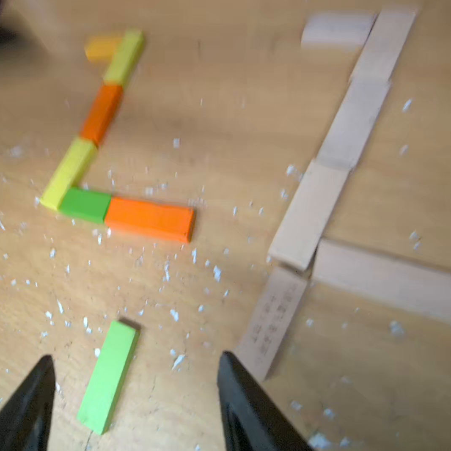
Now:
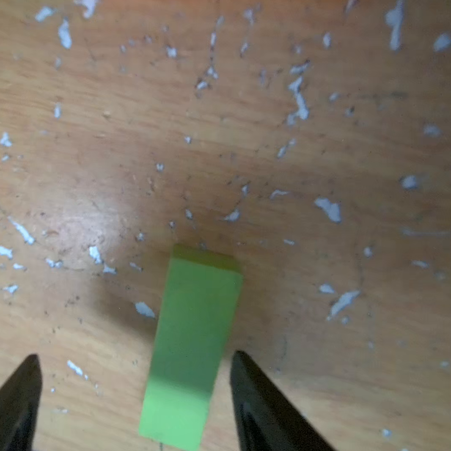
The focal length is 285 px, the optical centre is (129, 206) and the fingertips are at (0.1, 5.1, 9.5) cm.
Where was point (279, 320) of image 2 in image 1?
[153, 366]
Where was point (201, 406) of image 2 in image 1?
[107, 405]
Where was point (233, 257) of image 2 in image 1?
[138, 330]
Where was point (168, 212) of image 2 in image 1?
[118, 306]
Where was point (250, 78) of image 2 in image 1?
[152, 262]
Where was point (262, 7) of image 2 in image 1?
[158, 243]
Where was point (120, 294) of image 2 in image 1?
[90, 343]
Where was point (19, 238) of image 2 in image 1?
[57, 309]
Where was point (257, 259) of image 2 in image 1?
[147, 333]
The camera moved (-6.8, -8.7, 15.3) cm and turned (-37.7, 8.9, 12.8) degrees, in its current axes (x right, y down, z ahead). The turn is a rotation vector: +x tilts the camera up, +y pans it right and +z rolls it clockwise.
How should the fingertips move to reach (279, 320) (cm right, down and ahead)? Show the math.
Same point in image 1: (153, 366)
Lens distortion: small
Corrected for the turn = (153, 366) rotated by (37.7, -8.9, -12.8) degrees = (118, 162)
Disparity in x = 118 − 279 = -161 px
Pixels from centre = 118 − 129 = -11 px
Depth = (focal length × move right − pixels from centre × move ahead) ÷ disparity = (285 × (-6.8) − (-11) × 15.3) ÷ (-161) = (-1938 − (-168.3)) ÷ (-161) = -1769.7 ÷ (-161) = 11.0 cm
Right of the camera ≈ 5.8 cm
Down from the camera ≈ 4.1 cm
From the fingertips = (right, down, depth) − fingertips = (5.8, 4.1, 11.0) − (0.1, 5.1, 9.5) = (5.7, -1.0, 1.5) cm
Would closing now pinch that exact spot? no
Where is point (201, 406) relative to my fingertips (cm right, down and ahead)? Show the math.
Same point in image 1: (107, 405)
Lens distortion: small
Corrected for the turn = (107, 405) rotated by (37.7, -8.9, -12.8) degrees = (87, 199)
Disparity in y = 199 − 406 = -207 px
Pixels from centre = 199 − 206 = -7 px
Depth = (focal length × move down − pixels from centre × move ahead) ÷ disparity = (285 × (-8.7) − (-7) × 15.3) ÷ (-207) = (-2479.5 − (-107.1)) ÷ (-207) = -2372.4 ÷ (-207) = 11.5 cm
Right of the camera ≈ 2.9 cm
Down from the camera ≈ 7.6 cm
From the fingertips = (right, down, depth) − fingertips = (2.9, 7.6, 11.5) − (0.1, 5.1, 9.5) = (2.8, 2.5, 2.0) cm
Would closing now pinch that exact spot? no
